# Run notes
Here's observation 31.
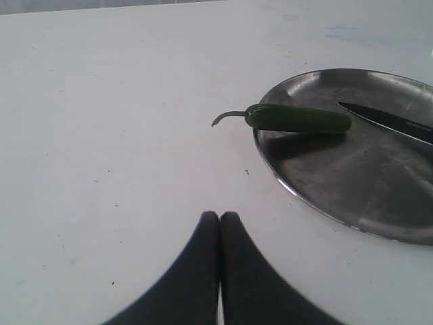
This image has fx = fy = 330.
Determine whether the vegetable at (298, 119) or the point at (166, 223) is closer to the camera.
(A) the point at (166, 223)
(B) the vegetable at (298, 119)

A

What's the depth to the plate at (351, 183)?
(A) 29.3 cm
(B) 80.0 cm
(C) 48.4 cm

A

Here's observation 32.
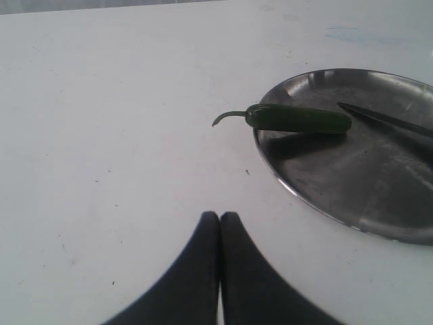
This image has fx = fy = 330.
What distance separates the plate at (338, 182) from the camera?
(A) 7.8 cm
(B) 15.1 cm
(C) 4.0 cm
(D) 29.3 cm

D

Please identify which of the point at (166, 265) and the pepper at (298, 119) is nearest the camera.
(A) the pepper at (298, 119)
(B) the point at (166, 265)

B

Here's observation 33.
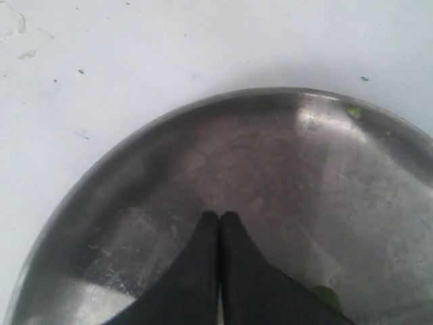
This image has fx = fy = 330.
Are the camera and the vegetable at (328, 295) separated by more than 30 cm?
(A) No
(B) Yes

A

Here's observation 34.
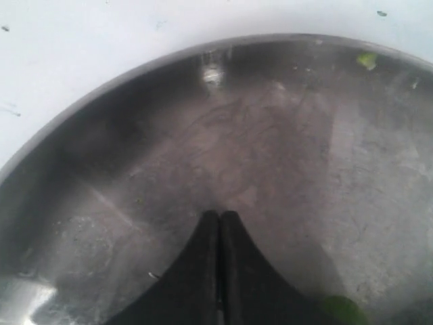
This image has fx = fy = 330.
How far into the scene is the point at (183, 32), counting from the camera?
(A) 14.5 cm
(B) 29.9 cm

A

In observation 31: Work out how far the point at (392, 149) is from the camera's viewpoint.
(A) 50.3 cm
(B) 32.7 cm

B

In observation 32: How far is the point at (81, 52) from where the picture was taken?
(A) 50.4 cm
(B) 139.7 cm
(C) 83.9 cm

A

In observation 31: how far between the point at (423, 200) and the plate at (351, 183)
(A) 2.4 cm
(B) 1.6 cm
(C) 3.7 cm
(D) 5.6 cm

D

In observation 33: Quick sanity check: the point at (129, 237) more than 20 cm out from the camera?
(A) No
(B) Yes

A

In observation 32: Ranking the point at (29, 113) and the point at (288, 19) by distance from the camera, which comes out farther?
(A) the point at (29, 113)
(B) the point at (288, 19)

B

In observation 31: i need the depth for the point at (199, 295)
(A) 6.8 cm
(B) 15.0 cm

A

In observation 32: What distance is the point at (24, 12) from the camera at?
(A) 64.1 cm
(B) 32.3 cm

A

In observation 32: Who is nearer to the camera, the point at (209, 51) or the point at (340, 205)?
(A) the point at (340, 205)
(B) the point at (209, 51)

A

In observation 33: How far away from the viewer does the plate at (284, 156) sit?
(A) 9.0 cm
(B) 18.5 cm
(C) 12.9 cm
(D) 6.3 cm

B

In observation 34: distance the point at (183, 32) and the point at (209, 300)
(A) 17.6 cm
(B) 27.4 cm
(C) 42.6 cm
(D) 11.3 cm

D

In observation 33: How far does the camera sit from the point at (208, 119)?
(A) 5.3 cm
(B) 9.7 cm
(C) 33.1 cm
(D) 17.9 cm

D

